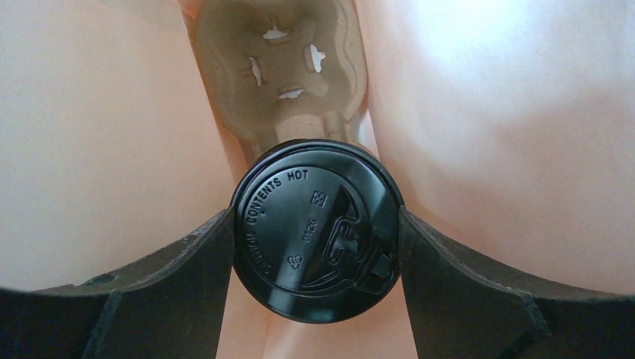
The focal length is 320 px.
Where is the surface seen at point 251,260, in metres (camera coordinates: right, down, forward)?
(-0.030, 0.036, 0.142)

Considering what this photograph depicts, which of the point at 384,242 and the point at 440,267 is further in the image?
the point at 384,242

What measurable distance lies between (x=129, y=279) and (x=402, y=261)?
0.100m

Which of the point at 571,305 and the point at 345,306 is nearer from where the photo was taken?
the point at 571,305

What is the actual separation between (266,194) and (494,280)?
0.091 meters

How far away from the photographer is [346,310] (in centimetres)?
14.6

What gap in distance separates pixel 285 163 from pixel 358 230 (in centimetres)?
4.3

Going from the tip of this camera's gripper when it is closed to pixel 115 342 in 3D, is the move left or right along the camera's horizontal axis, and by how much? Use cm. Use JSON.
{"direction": "left", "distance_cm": 3.6}

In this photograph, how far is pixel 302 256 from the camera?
0.144 metres

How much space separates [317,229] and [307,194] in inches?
0.67

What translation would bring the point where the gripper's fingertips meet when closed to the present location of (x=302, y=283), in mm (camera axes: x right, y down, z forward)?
(-6, 30, -3)

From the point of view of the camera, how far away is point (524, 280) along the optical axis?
7.4 centimetres

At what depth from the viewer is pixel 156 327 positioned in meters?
0.072

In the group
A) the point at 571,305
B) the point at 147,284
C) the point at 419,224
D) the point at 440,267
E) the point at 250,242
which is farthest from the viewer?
the point at 250,242

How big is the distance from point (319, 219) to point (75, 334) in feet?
0.320

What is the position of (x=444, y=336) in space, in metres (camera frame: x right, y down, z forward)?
(0.035, 0.045, 0.091)

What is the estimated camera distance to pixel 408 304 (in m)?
0.128

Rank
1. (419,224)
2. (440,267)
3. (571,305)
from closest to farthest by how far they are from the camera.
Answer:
(571,305) → (440,267) → (419,224)

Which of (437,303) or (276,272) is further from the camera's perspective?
(276,272)

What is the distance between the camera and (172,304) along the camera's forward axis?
80 mm

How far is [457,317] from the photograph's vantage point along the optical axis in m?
0.082

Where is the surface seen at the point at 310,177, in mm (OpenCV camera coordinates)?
(-4, -1, 137)

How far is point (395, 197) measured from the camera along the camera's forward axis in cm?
13.9

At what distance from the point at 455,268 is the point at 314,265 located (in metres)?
0.074

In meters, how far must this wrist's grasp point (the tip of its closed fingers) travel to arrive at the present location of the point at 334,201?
0.015

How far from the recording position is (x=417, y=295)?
115 millimetres
